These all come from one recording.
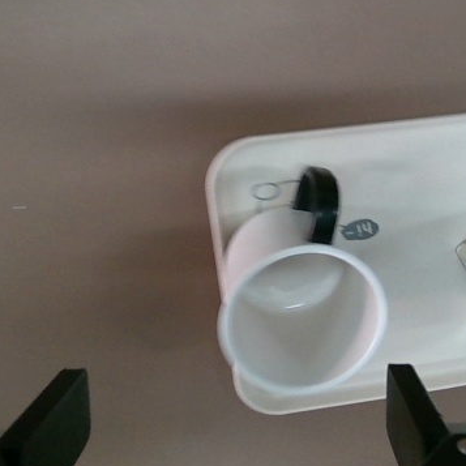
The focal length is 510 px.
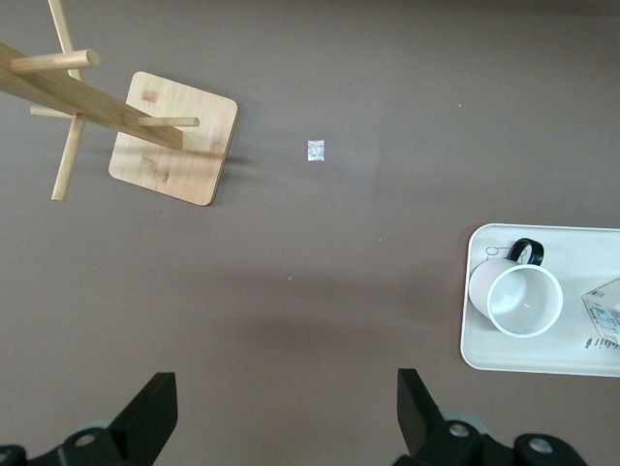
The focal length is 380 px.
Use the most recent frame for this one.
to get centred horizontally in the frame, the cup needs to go left.
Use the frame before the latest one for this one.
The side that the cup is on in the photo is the right.
